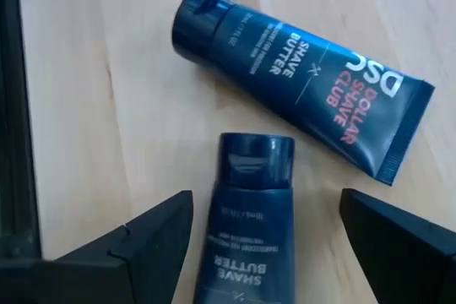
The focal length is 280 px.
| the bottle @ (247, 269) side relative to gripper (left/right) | Left |
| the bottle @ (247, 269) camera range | 9 cm |
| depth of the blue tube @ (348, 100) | 10 cm |
